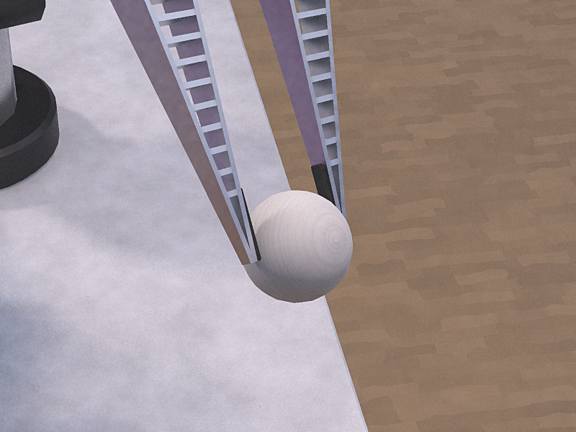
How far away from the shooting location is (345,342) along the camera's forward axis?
2.22 meters

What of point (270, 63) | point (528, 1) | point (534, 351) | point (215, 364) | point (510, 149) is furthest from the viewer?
point (528, 1)

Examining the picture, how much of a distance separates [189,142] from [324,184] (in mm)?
66

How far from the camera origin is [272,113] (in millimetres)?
2711

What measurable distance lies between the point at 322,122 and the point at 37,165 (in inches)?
21.97

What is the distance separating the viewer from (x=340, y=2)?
3.04 metres

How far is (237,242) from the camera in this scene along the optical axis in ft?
1.72

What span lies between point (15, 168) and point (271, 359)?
0.27 meters

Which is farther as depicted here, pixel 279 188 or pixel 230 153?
pixel 279 188

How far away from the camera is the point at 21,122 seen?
1075mm

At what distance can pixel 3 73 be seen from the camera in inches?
41.53

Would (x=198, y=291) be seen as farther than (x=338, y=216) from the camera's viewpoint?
Yes

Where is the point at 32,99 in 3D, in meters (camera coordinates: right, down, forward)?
(-0.196, -0.089, 1.099)

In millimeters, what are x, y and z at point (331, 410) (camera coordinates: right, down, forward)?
(27, 122, 894)

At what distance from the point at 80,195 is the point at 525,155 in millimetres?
1663

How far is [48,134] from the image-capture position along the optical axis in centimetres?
108.1

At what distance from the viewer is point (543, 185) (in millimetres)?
2546
